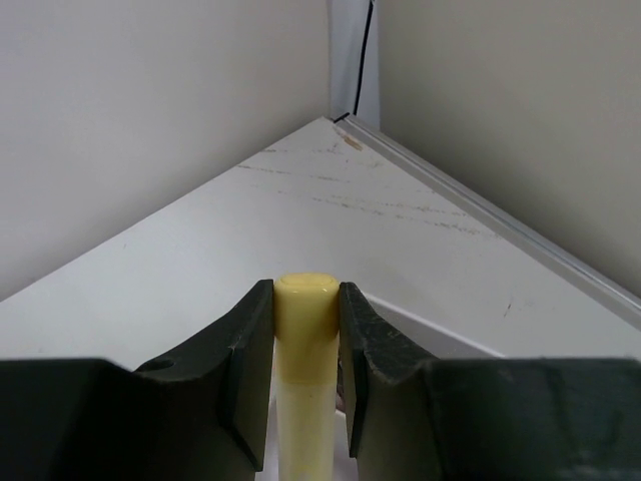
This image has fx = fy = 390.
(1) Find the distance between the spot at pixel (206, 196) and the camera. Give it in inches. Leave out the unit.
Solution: 15.5
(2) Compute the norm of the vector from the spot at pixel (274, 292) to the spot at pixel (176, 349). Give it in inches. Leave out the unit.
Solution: 2.0
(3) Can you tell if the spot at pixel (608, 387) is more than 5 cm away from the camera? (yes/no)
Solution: no
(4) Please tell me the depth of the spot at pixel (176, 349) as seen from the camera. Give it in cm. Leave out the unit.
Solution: 8.5
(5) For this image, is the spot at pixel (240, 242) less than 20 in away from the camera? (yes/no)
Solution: yes
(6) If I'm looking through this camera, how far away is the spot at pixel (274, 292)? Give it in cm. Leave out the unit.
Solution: 13.3
